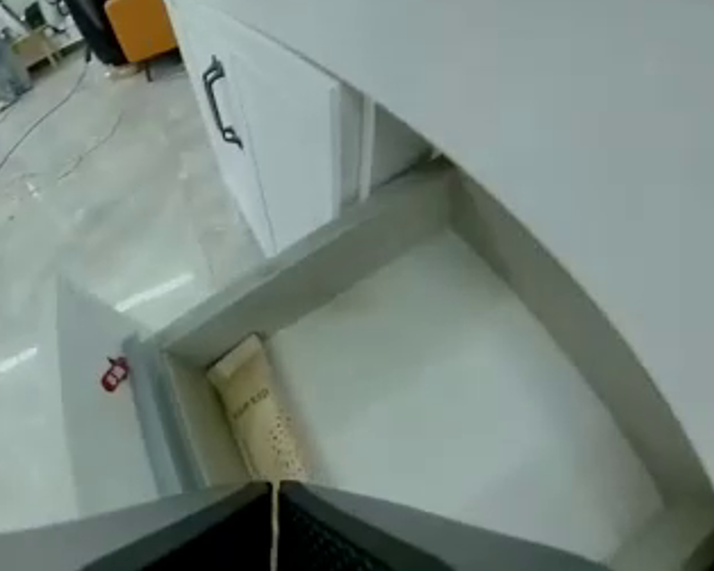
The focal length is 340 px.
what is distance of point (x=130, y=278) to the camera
89.1 centimeters
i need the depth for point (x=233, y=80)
34.1 centimeters
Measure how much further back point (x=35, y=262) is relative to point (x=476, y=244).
68.2 centimeters
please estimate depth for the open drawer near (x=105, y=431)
11.4 centimeters
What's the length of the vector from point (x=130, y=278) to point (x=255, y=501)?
103.6 centimeters
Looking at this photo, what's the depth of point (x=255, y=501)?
8.7 centimeters
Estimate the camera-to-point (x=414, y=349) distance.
21.7 centimeters
